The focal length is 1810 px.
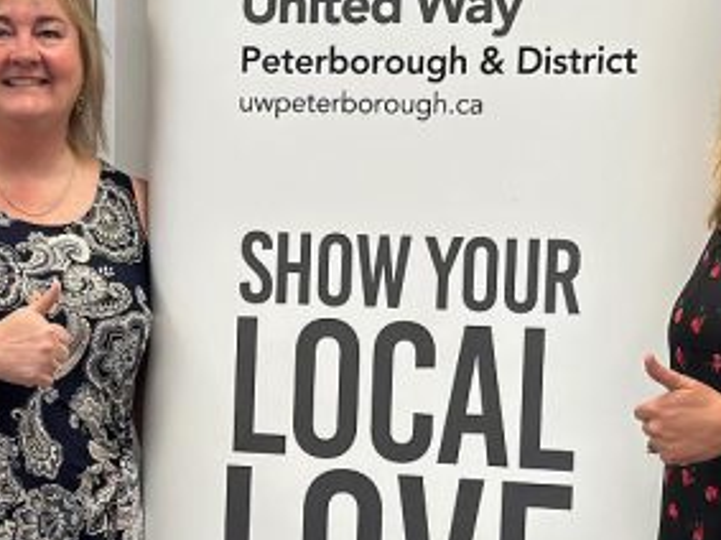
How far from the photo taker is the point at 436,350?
2.34m

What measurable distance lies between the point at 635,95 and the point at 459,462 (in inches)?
20.1

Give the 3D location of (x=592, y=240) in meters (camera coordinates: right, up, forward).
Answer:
(0.29, 0.04, 2.33)

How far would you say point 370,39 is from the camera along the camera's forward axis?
2.34m

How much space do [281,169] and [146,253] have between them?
216 millimetres

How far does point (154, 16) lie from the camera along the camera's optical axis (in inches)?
94.6

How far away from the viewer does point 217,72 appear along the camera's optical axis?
92.8 inches

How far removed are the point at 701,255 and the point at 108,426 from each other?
767 mm

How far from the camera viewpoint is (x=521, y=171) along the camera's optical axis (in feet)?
7.65

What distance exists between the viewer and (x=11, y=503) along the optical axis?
2222mm

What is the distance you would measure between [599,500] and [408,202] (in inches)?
17.6

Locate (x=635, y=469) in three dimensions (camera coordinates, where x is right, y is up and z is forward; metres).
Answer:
(0.34, -0.25, 2.31)

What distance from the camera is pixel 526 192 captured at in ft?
7.66

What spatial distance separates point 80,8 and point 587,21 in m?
0.65

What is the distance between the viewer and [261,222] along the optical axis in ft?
7.73

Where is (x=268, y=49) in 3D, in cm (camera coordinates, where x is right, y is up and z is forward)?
(-12, 28, 235)

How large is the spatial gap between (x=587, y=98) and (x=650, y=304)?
27 centimetres

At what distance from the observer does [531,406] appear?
2.33m
